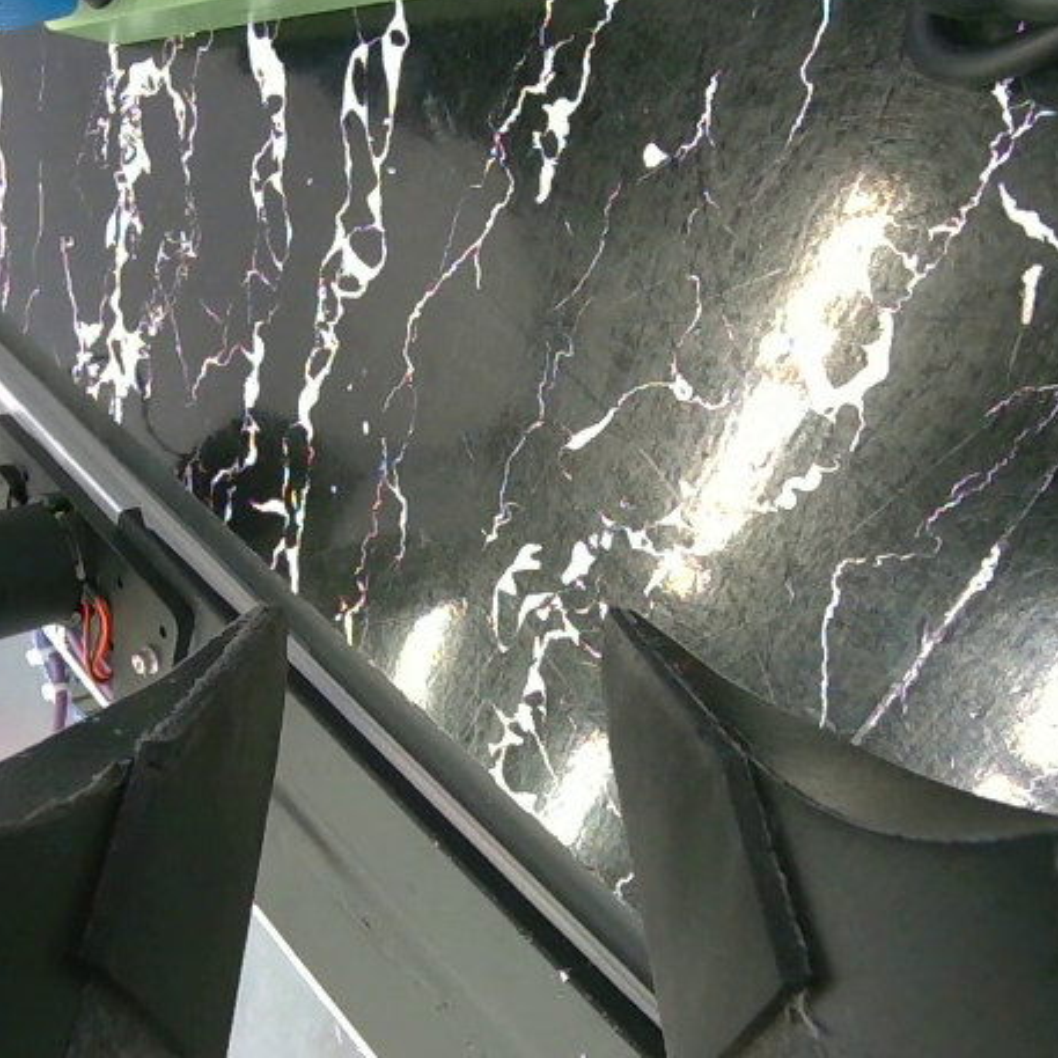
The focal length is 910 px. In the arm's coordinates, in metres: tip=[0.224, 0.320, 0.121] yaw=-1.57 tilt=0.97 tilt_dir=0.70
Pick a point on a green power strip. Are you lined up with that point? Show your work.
Green power strip: pixel (223, 5)
Where the gripper would land if lowered vertically: (740, 528)
Error right in the picture ≈ -0.169 m
Error up in the picture ≈ 0.153 m
Picture right, in the arm's axes = (cos(yaw), sin(yaw)) = (cos(-1.57), sin(-1.57)) = (0.001, -1.000)
Picture up, in the arm's axes = (-sin(yaw), cos(yaw)) = (1.000, 0.001)
Move = error right × picture right + error up × picture up = -0.169 × (0.001, -1.000) + 0.153 × (1.000, 0.001) = (0.153, 0.169) m
Goal = tip + move = (0.224, 0.320) + (0.153, 0.169) = (0.377, 0.489) m
Length of the move = √(0.153² + 0.169²) = 0.228 m
Lined up (within 0.02 m)? 0.228 ≥ 0.02, so no
